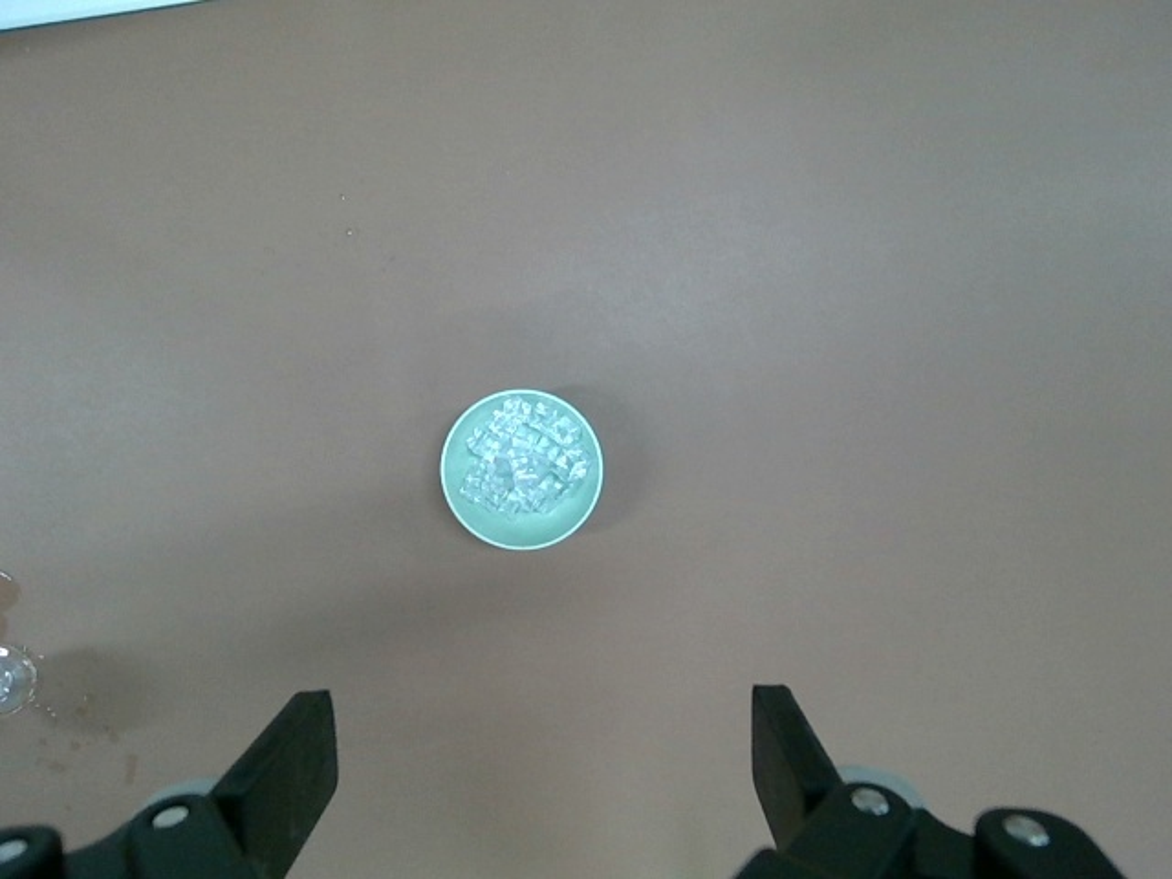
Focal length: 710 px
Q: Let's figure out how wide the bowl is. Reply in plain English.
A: My estimate is 138 mm.
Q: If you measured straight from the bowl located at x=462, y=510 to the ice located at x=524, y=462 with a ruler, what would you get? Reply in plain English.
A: Somewhere around 67 mm.
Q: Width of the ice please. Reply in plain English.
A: The ice: about 110 mm.
